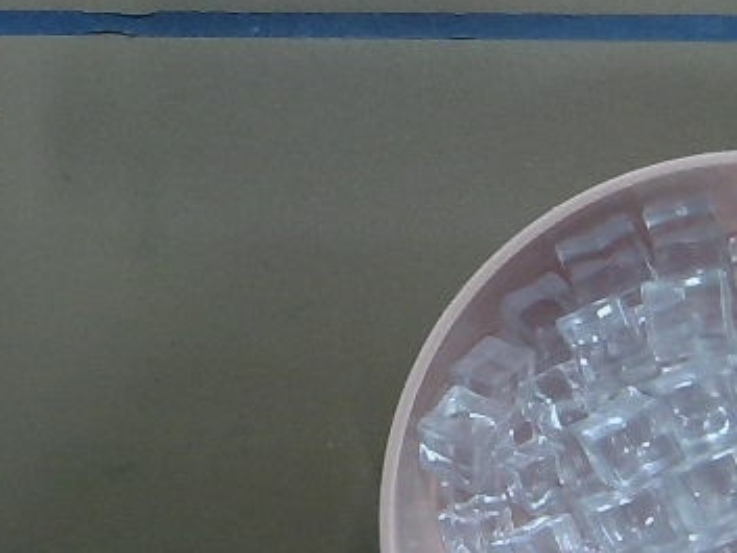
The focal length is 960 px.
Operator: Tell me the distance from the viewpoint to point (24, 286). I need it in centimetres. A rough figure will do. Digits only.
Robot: 36
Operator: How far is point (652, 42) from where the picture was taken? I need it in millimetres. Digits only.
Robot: 368
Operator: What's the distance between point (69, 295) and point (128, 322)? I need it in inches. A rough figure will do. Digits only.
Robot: 1
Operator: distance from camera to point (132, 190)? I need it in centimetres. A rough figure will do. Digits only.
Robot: 36
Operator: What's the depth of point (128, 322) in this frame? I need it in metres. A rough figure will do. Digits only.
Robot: 0.36
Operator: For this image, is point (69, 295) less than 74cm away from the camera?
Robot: Yes.
